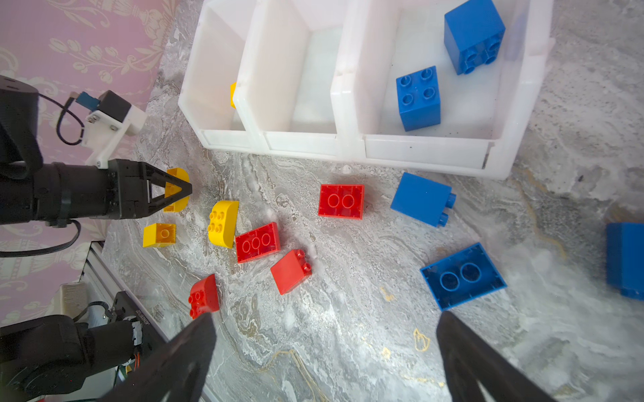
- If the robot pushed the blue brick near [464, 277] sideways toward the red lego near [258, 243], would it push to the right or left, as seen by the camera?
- Left.
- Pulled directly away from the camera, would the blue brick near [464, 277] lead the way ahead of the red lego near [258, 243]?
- No.
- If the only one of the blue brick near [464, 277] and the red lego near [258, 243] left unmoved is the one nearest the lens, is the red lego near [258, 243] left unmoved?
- No.
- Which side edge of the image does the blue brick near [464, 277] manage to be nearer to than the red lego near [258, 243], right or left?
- Right.
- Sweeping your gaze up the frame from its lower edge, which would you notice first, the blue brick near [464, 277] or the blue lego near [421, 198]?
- The blue brick.
